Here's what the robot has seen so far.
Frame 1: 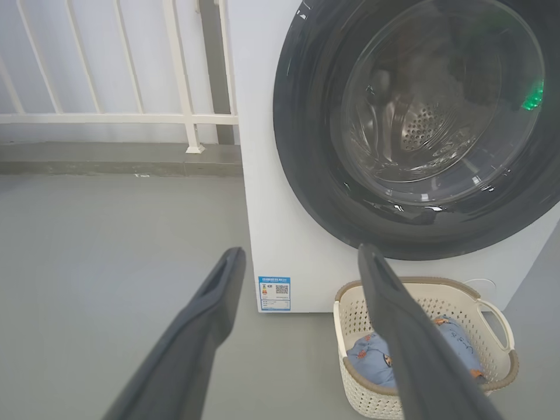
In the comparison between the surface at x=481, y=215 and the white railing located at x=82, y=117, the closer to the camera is the surface at x=481, y=215.
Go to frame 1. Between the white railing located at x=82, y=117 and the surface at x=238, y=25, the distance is 1203 mm.
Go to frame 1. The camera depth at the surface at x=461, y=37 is 364 mm.
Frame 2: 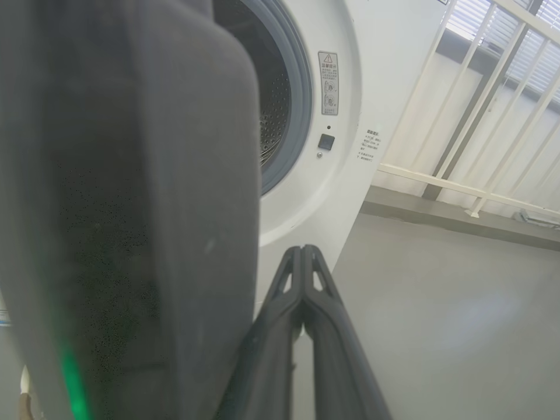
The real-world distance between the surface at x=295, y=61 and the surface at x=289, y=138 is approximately 103 mm.
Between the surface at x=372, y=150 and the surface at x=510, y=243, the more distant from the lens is the surface at x=510, y=243.
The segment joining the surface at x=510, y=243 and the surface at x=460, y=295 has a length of 913 mm.
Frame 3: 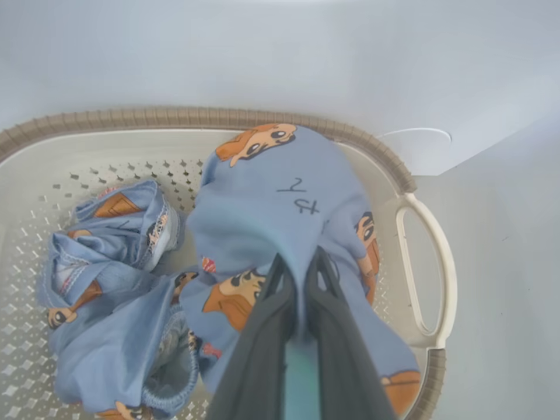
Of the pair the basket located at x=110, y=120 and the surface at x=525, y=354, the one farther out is the surface at x=525, y=354.
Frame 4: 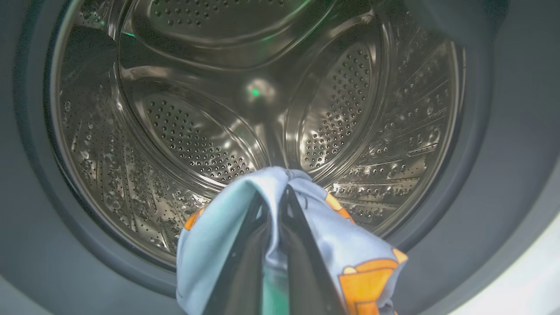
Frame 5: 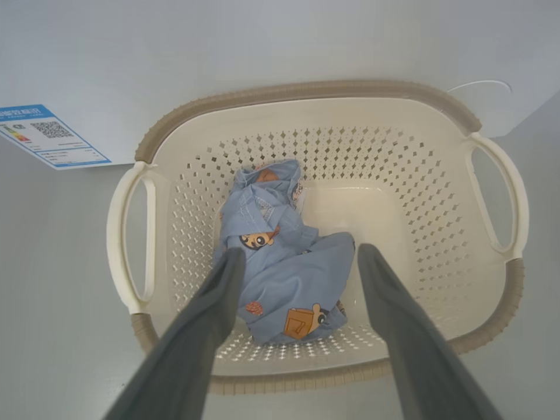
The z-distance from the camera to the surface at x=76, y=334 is 337 mm.
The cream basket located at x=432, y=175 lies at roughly 279 mm from the camera.
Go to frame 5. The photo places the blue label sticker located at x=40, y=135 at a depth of 295 mm.
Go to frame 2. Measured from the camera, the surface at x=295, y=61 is 368 mm away.
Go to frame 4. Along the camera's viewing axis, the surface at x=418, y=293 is 167 mm out.
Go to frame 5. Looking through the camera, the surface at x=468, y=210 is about 236 mm away.
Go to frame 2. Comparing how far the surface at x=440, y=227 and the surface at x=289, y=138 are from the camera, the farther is the surface at x=440, y=227.
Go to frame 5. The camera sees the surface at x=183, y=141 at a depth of 261 mm.
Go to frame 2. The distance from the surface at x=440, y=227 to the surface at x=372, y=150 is 1305 mm.
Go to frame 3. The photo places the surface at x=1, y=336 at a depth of 194 mm.
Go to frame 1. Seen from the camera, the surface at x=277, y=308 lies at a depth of 623 mm.
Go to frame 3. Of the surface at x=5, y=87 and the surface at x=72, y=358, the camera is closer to the surface at x=5, y=87.
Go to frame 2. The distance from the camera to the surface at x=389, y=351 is 687 mm.
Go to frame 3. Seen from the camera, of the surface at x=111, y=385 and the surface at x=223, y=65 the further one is the surface at x=111, y=385.
